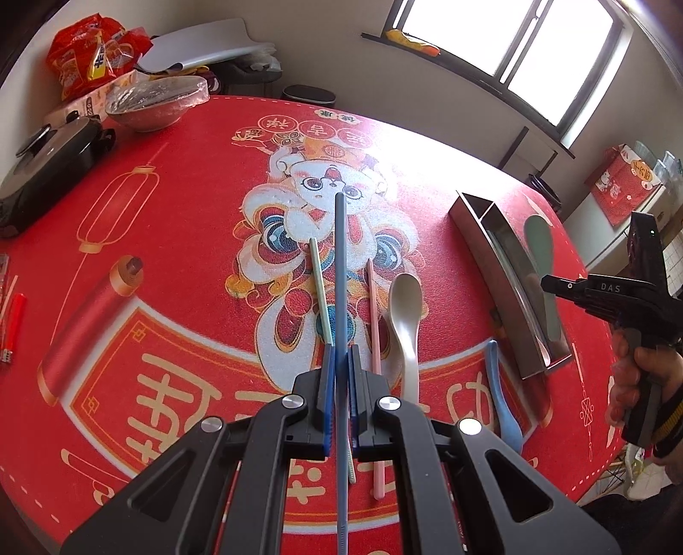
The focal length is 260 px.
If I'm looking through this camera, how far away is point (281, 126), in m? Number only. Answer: 0.404
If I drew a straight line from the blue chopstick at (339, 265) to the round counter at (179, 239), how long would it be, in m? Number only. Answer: 0.183
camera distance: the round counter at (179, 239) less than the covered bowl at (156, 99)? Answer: yes
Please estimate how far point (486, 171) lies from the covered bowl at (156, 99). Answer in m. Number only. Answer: 0.736
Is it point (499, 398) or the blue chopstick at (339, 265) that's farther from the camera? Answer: point (499, 398)
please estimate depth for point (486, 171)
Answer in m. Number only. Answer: 0.567
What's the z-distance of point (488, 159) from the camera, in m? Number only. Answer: 1.296
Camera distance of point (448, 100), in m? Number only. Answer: 1.027
